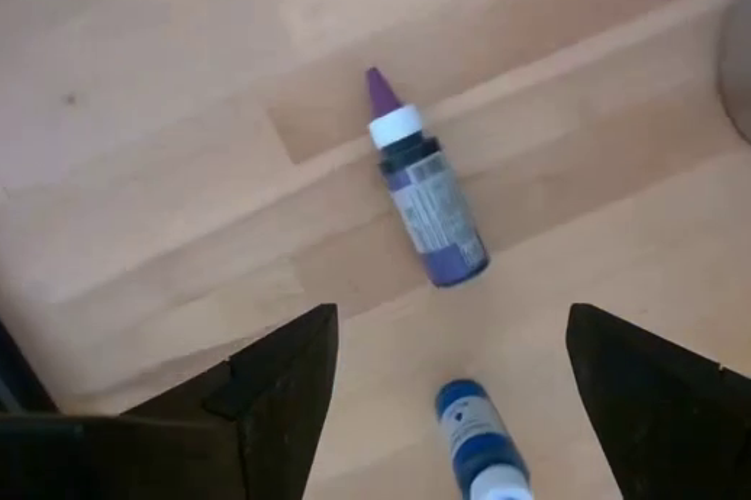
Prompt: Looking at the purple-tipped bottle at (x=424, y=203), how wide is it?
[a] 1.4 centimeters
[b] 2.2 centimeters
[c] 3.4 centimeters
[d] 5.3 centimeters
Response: c

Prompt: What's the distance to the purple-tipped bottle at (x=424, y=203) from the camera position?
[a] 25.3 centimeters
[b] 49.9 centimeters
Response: a

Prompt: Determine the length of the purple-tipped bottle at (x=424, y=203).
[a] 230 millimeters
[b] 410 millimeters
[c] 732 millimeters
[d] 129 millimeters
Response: d

